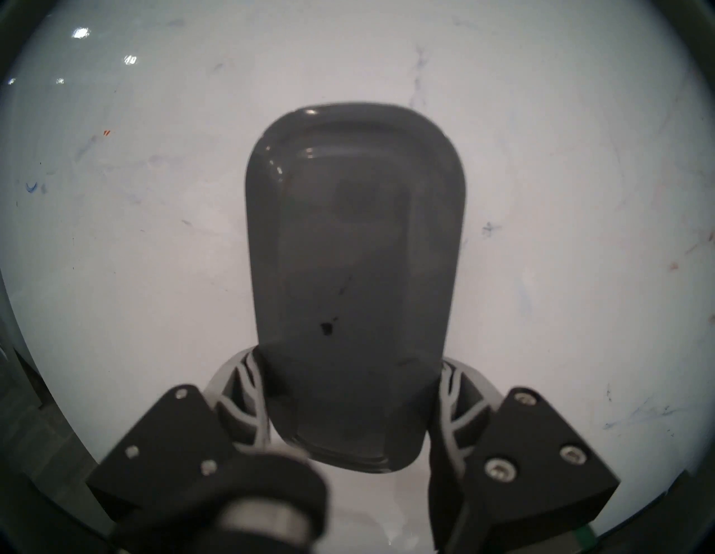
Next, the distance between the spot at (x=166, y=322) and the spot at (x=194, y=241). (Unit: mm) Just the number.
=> 53
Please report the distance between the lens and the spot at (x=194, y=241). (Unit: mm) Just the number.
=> 107
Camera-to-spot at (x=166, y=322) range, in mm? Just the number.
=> 129
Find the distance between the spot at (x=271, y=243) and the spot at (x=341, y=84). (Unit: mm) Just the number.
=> 51
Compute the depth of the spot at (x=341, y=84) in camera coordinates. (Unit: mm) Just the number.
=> 76
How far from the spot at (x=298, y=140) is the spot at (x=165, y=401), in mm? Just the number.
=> 78
